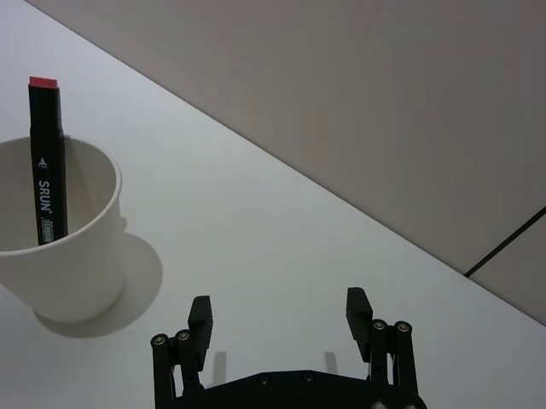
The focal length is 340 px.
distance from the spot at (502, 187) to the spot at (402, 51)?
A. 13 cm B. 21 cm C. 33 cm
A
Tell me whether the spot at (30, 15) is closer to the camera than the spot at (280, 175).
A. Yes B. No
B
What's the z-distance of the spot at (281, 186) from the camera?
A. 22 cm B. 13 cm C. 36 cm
C
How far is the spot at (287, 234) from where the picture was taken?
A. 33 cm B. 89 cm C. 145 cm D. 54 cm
A
